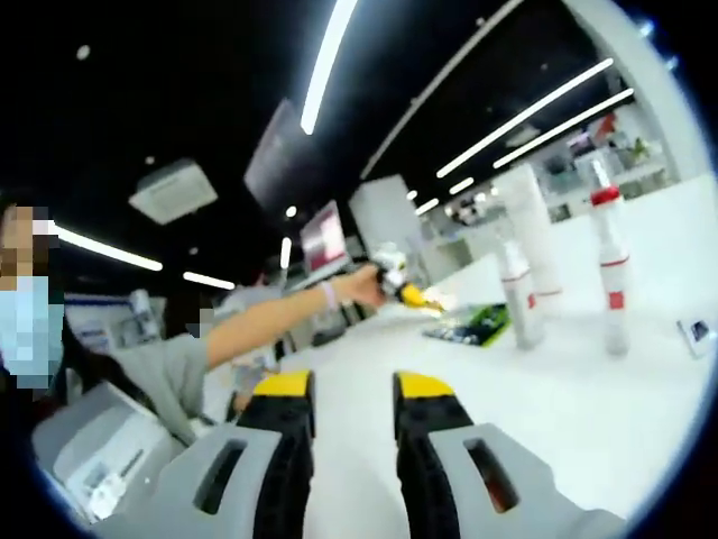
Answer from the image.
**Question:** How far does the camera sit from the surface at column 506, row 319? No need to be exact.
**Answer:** 30 centimetres

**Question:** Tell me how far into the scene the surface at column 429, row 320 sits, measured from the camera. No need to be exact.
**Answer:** 46 centimetres

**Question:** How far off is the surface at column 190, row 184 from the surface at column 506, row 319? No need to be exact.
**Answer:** 324 centimetres

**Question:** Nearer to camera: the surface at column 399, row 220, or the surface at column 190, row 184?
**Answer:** The surface at column 190, row 184

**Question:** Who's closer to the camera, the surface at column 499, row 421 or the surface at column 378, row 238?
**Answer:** The surface at column 499, row 421

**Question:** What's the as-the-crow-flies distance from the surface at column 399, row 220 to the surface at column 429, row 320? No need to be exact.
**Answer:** 454 centimetres

